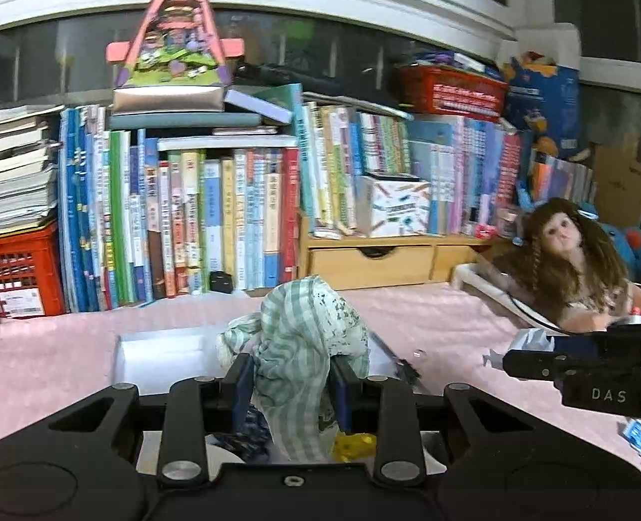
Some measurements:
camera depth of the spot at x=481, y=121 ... 65.9 centimeters
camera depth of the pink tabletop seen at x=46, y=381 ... 31.7 centimeters
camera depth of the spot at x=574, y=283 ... 47.3 centimeters
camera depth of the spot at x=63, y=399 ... 30.1 centimeters
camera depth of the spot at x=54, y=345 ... 37.8 centimeters
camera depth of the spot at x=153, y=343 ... 39.4 centimeters
